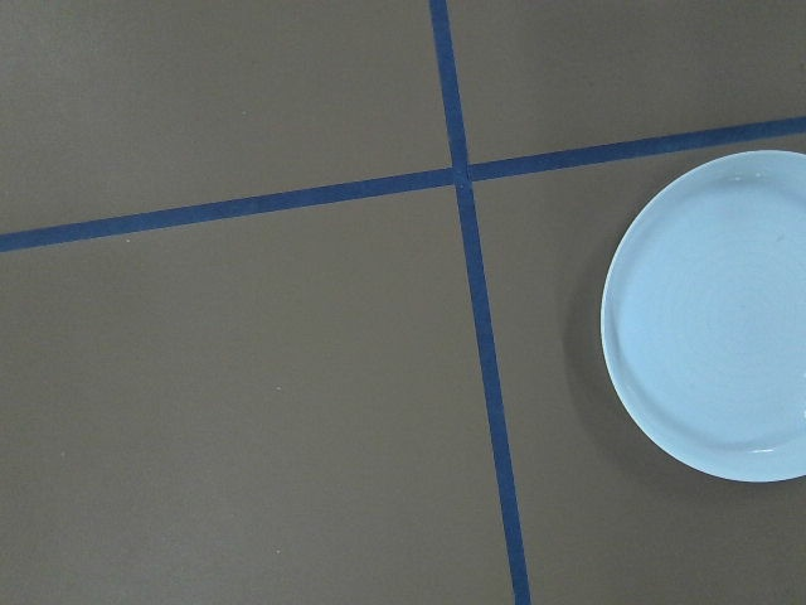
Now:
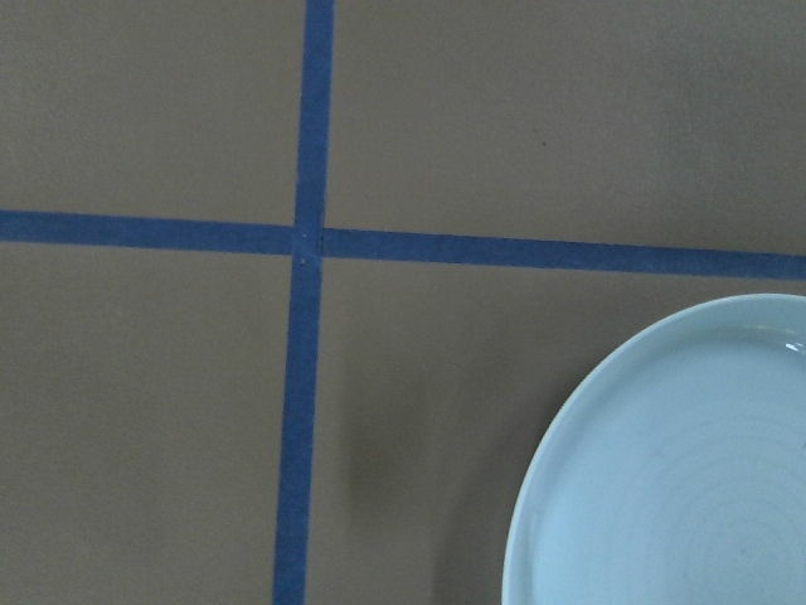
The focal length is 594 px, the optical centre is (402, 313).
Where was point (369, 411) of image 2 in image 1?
[513, 262]
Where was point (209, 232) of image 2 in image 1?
[408, 181]
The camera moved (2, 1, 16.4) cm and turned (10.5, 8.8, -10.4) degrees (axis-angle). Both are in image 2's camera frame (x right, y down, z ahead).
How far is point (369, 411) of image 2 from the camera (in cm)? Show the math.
Match in image 1: (513, 262)
Lens distortion: small
With the camera's turn undone = (513, 262) rotated by (-10.5, -8.8, 10.4) degrees = (418, 383)
Shift in x = 418 - 369 = 49 px
Pixels from centre = 418 - 402 = 16 px
Depth = (focal length * move right - pixels from centre * move ahead) / shift = (594 * 2 - 16 * 16.4) / 49 = (1188 - 262.4) / 49 = 925.6 / 49 = 18.9 cm
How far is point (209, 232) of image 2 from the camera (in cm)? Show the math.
Match in image 1: (408, 181)
Lens distortion: small
With the camera's turn undone = (408, 181) rotated by (-10.5, -8.8, 10.4) degrees = (331, 286)
Shift in x = 331 - 209 = 122 px
Pixels from centre = 331 - 402 = -71 px
Depth = (focal length * move right - pixels from centre * move ahead) / shift = (594 * 2 - (-71) * 16.4) / 122 = (1188 - (-1164.4)) / 122 = 2352.4 / 122 = 19.3 cm
